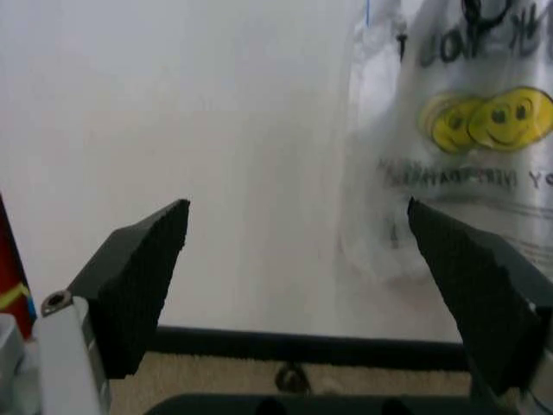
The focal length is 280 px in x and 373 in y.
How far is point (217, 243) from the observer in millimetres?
503

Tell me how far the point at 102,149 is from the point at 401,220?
49.5 cm

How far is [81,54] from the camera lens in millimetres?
428

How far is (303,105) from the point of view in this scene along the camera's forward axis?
430 mm

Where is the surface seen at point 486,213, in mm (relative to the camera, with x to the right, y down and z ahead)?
(323, 6, 431)

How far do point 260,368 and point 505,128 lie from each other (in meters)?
0.497

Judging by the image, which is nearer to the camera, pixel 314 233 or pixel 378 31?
pixel 378 31

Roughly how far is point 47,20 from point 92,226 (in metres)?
0.254

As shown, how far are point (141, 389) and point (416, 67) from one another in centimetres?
61.0

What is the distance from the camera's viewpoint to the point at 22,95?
0.451 m

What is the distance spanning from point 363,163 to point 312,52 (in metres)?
0.143

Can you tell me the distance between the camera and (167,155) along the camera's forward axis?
1.523 ft

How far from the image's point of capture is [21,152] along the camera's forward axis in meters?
0.479

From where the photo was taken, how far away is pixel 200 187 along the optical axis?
476 mm

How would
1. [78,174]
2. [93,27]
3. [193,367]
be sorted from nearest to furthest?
[93,27] → [78,174] → [193,367]

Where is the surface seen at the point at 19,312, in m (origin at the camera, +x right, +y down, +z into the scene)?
(-0.537, 0.163, 0.576)

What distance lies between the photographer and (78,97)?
447 millimetres

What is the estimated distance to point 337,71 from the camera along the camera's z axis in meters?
0.414

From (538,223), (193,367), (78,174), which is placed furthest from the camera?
(193,367)

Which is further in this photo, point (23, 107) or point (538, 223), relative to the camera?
point (23, 107)

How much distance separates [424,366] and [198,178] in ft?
1.657

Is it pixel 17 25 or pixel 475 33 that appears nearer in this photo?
pixel 475 33

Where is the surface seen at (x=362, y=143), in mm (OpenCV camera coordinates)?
(122, -69, 400)
